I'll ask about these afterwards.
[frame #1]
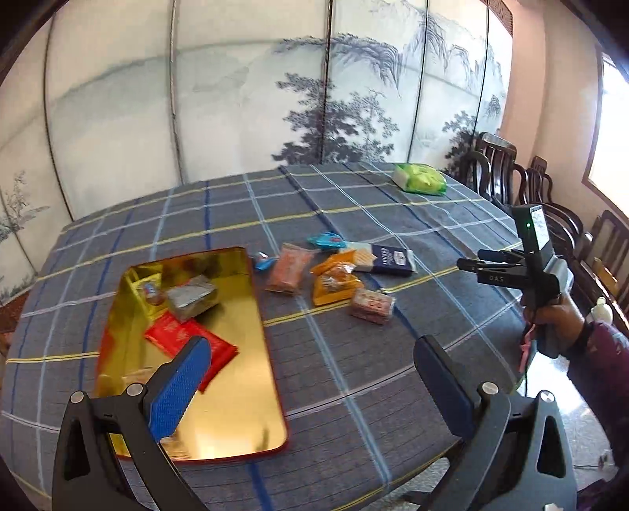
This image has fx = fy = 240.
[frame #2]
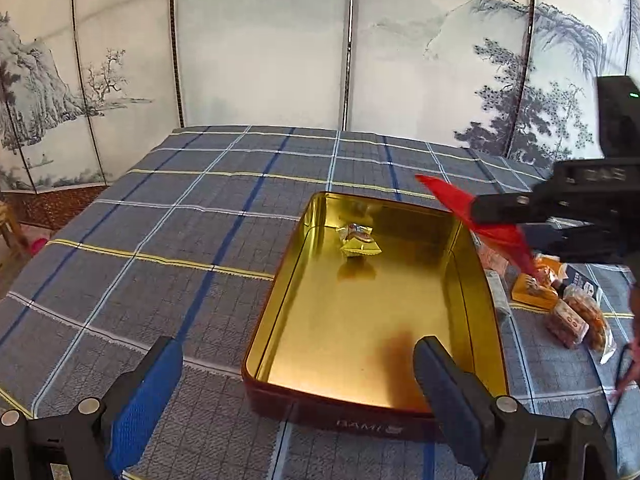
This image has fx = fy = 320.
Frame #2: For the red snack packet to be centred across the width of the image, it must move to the left.
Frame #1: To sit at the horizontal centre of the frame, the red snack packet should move right.
